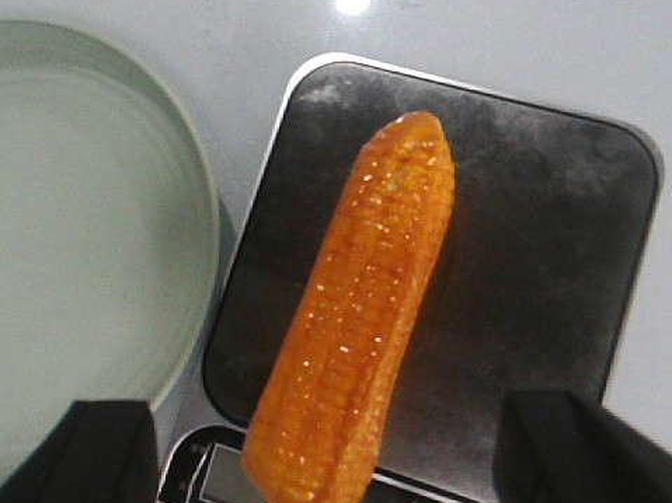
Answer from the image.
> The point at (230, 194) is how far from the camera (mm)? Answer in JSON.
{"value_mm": 299}
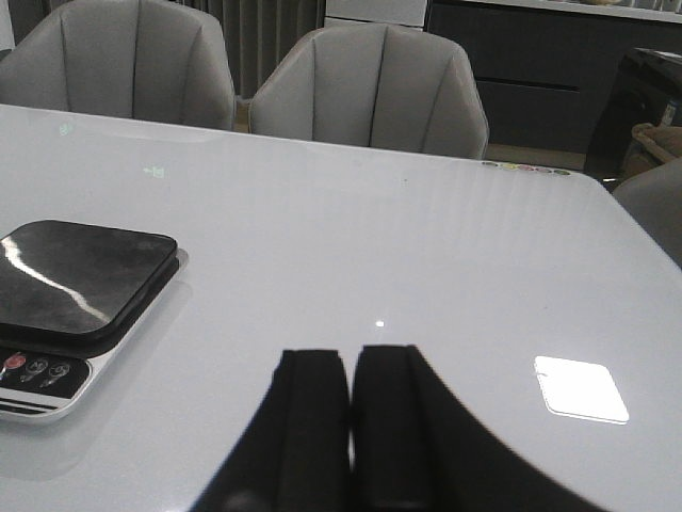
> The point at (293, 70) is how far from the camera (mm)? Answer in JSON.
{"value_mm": 1086}
